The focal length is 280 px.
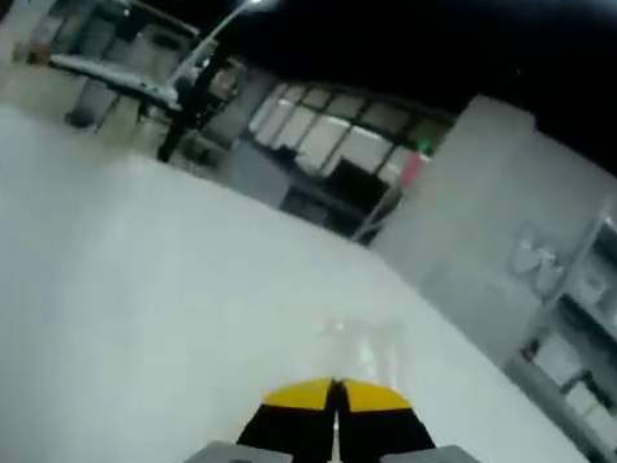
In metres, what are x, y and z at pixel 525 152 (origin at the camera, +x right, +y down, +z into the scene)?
(2.012, -0.800, 1.941)

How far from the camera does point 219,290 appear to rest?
0.868 feet

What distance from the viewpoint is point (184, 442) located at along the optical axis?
0.350 feet

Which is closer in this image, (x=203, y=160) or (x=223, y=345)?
(x=223, y=345)

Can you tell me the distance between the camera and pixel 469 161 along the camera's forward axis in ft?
7.397

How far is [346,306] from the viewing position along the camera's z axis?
417 mm

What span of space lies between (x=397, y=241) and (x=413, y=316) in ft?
6.797

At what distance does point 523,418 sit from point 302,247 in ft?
2.116

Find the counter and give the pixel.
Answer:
[90,319]

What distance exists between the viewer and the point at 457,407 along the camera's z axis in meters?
0.293

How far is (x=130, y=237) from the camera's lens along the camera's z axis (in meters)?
0.242

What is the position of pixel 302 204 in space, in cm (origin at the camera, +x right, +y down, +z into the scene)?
(-4.8, -21.6, 223.1)

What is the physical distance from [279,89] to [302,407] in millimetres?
6039

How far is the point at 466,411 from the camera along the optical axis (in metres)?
0.293

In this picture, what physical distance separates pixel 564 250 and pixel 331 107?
162.36 inches

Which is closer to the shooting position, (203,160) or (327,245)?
(327,245)

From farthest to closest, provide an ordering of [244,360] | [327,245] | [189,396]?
[327,245] > [244,360] > [189,396]

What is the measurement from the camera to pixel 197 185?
512 mm

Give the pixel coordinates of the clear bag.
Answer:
(363,345)
